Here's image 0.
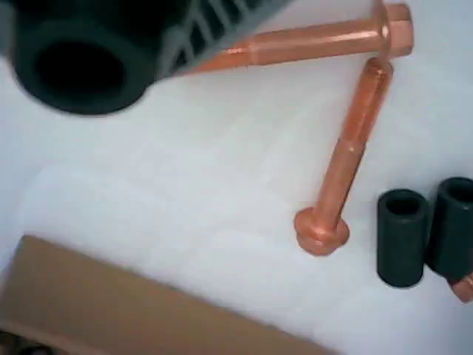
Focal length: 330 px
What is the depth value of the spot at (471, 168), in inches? 5.5
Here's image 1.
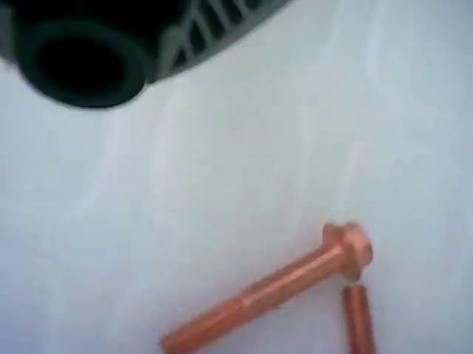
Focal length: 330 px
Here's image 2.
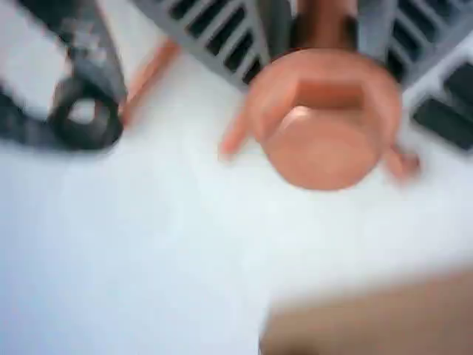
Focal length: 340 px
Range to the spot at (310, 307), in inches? 12.6
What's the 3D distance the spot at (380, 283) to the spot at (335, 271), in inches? 1.9
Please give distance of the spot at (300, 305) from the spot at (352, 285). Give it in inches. 2.3
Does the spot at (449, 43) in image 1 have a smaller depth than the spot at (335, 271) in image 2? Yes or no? Yes
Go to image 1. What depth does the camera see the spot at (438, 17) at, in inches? 8.7
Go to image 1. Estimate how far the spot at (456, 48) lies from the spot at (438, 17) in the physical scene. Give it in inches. 0.9
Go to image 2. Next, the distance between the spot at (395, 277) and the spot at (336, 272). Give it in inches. 2.4
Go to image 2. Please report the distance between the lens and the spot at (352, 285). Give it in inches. 13.0
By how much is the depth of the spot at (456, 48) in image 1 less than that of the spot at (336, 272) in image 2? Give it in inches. 4.4
